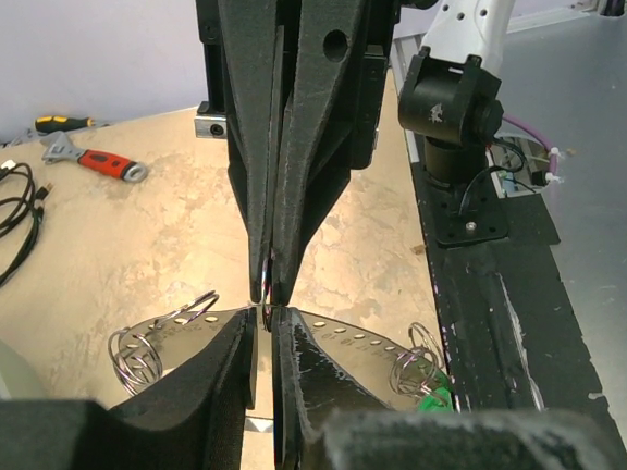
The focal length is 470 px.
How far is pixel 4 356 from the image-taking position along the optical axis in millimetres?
439

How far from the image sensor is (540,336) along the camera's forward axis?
0.405m

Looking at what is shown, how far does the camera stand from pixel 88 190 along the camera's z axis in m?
0.673

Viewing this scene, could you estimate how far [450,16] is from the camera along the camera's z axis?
409mm

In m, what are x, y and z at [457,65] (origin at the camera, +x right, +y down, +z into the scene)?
(0.124, -0.147, 0.411)

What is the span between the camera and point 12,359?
45.5 cm

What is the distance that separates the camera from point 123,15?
0.680 meters

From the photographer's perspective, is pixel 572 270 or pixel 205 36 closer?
pixel 205 36

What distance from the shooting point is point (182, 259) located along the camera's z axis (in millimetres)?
552

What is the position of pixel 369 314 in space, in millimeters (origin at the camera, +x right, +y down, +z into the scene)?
(54, 78, 459)

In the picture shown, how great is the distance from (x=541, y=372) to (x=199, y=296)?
0.340 meters

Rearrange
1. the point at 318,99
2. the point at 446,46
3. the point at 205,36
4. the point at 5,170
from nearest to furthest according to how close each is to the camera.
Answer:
the point at 318,99
the point at 205,36
the point at 446,46
the point at 5,170

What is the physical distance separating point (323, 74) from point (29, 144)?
0.827 metres

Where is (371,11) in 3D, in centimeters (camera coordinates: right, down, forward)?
(2.1, -8.1, 17.0)

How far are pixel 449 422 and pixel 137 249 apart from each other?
59.1cm

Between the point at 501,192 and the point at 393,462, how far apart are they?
1.700ft

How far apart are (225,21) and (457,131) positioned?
0.313m

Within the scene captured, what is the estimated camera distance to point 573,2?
0.672 m

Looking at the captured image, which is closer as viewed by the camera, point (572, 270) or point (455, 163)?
point (572, 270)

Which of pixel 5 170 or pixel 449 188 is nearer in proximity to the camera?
pixel 449 188

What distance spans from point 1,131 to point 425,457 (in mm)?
1038

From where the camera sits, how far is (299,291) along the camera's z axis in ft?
1.609

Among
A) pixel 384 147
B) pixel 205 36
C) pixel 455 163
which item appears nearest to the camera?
pixel 205 36
